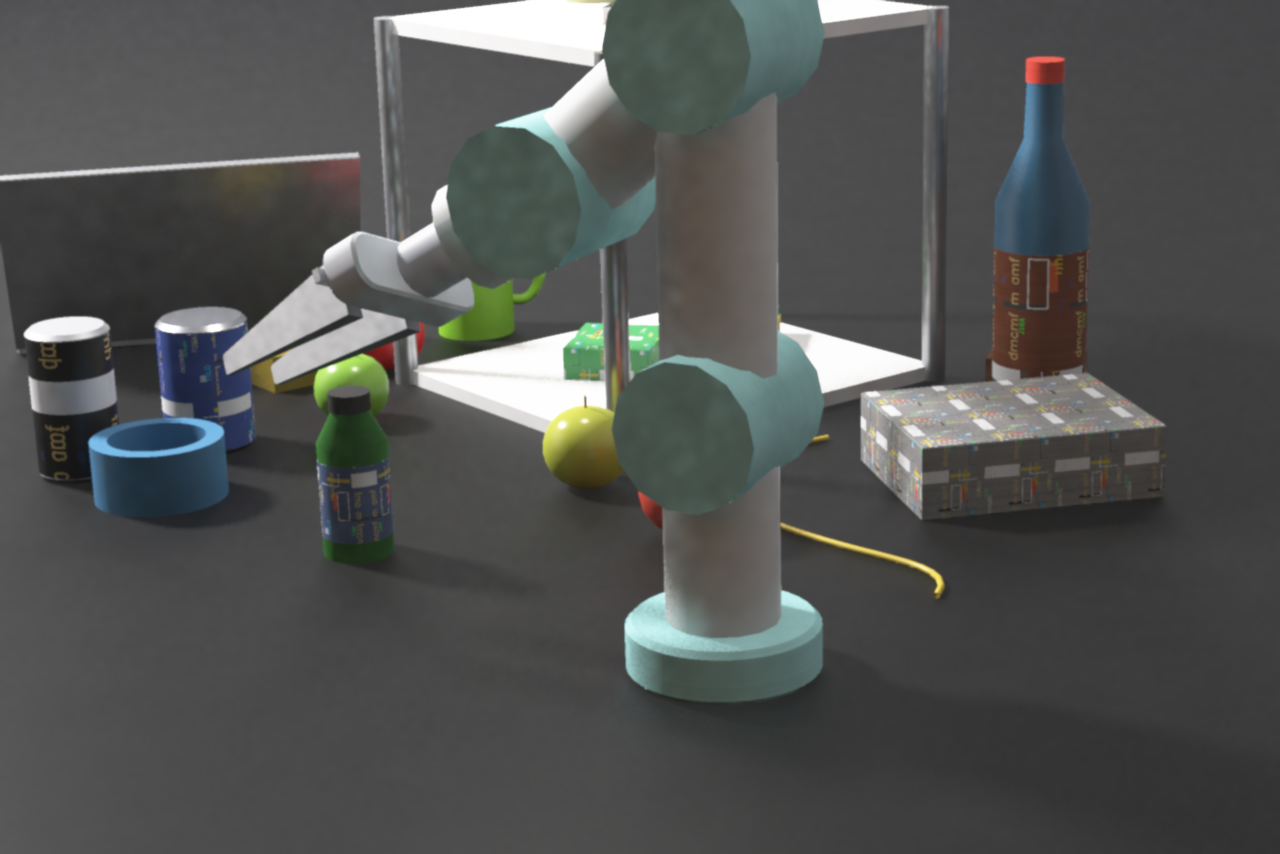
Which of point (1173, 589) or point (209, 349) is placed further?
point (209, 349)

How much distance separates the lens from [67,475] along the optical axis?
1.87m

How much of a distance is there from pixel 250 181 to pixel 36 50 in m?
2.41

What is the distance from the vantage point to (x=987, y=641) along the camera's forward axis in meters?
1.51

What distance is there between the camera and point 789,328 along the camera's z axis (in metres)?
2.23

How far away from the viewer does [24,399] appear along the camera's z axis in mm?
2117

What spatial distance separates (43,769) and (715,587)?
40.8cm

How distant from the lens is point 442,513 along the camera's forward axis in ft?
5.84

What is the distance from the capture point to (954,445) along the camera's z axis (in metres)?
1.72

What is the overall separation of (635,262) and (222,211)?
21.23 inches

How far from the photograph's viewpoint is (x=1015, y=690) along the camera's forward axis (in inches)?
56.38

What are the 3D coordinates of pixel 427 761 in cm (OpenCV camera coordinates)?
(-12.2, 19.3, 135.9)

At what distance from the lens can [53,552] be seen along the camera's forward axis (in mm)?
1721

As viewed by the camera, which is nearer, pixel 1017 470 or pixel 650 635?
pixel 650 635

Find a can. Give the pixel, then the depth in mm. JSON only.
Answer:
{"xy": [204, 371], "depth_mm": 1911}

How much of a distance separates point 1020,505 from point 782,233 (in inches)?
39.17

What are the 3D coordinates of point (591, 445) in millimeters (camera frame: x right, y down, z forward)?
(-37, 14, 1793)
